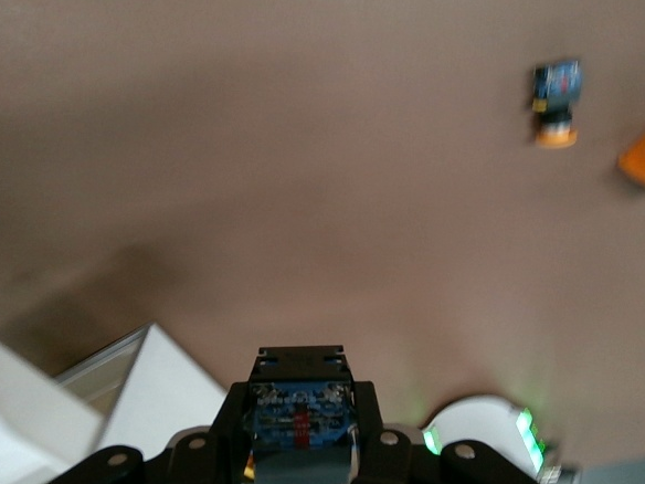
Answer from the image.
Q: The yellow-capped button at <554, 103> vs the point at <482, 359>, which is nearer the lens?
A: yellow-capped button at <554, 103>
Q: The point at <540, 276> vs the point at <257, 150>, which is nearer the lens?
A: point at <257, 150>
Q: The point at <51, 172> vs the point at <257, 458>, which is nearer the lens?
A: point at <257, 458>
